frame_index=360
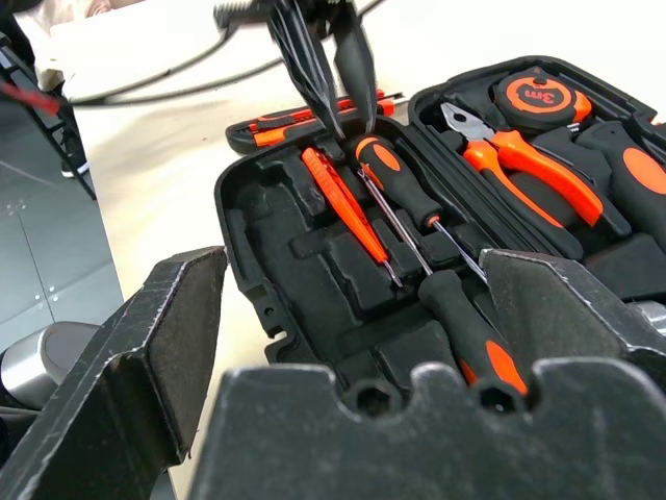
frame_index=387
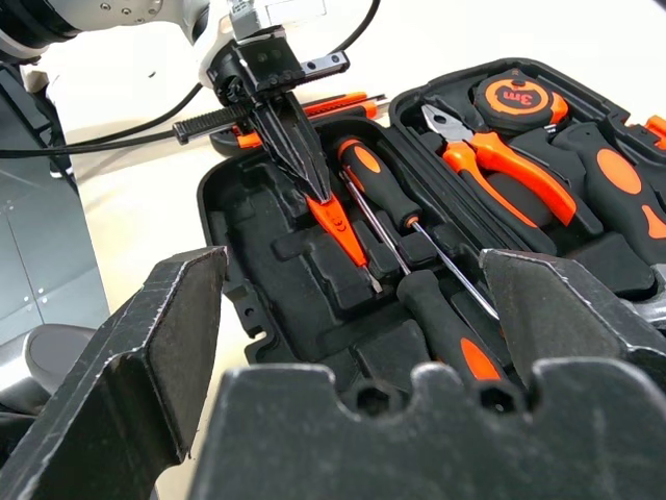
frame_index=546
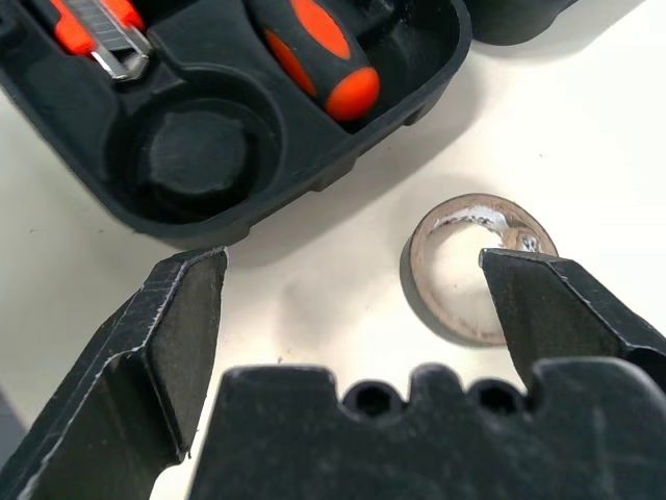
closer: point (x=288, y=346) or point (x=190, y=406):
point (x=190, y=406)
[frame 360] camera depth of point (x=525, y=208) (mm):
231
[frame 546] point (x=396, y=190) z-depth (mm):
152
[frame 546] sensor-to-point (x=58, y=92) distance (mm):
137
